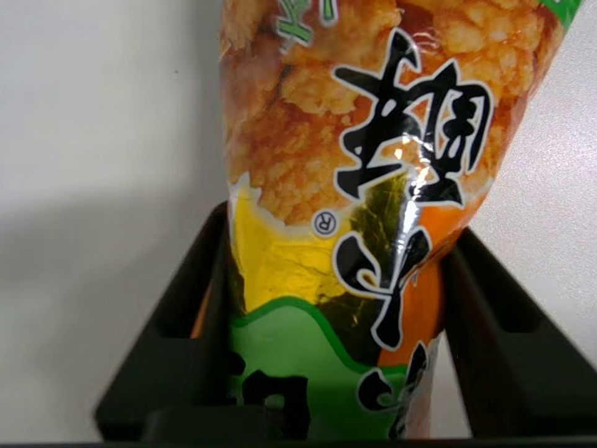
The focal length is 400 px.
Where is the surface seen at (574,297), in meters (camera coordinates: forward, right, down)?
(0.133, 0.093, 0.025)

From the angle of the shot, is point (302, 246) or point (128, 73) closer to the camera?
point (302, 246)

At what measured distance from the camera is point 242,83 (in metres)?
0.089

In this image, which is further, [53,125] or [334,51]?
[53,125]

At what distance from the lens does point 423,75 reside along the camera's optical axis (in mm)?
77

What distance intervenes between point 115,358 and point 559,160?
0.570ft

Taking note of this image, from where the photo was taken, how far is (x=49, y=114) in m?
0.145

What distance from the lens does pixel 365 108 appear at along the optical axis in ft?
0.257

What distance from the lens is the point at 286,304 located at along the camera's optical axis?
0.084 m

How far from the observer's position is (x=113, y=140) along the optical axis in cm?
14.3

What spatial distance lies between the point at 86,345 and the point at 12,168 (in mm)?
71

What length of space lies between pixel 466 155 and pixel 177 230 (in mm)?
103

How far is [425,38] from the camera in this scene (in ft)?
0.250

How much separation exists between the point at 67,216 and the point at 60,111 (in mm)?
38

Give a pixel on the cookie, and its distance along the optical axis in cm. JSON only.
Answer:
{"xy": [347, 156], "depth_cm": 8.0}

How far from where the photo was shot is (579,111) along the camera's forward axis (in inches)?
5.07

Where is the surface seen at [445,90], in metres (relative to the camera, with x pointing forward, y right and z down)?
(0.079, 0.029, -0.026)
